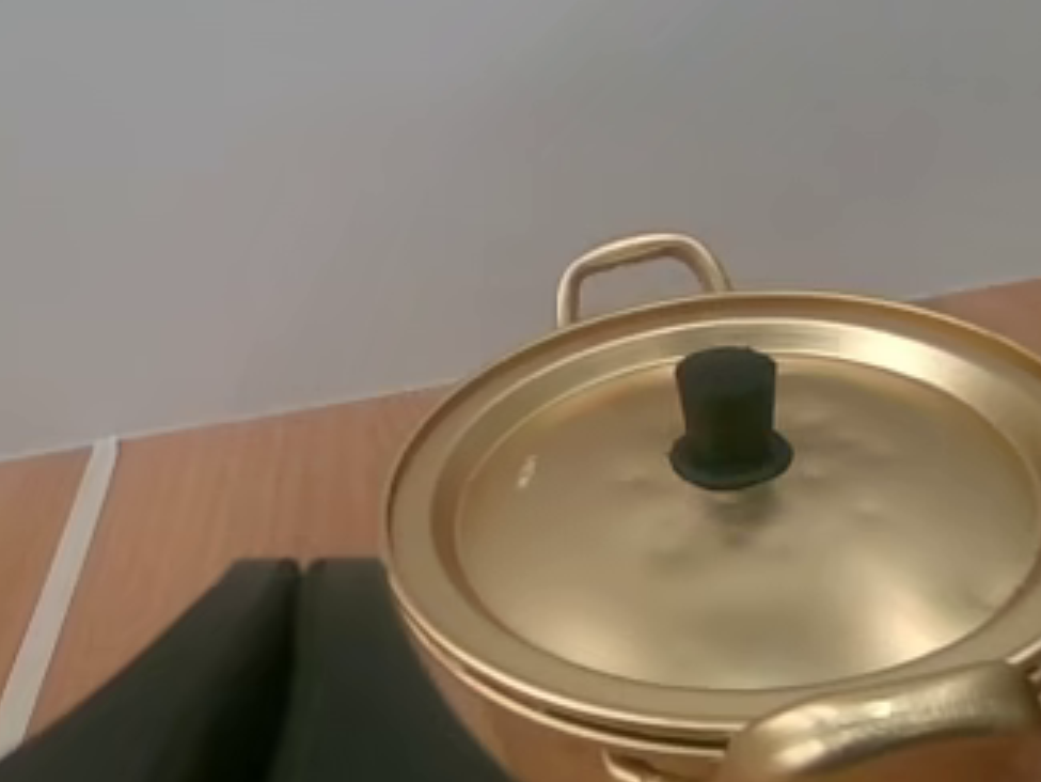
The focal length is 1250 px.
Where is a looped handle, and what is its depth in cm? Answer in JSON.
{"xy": [639, 248], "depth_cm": 38.0}
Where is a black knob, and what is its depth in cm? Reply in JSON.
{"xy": [731, 447], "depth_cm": 28.3}
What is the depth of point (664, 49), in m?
0.458
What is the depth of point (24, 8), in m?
0.436
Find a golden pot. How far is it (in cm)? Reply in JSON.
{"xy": [760, 600], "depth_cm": 25.4}
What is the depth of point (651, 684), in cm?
23.8
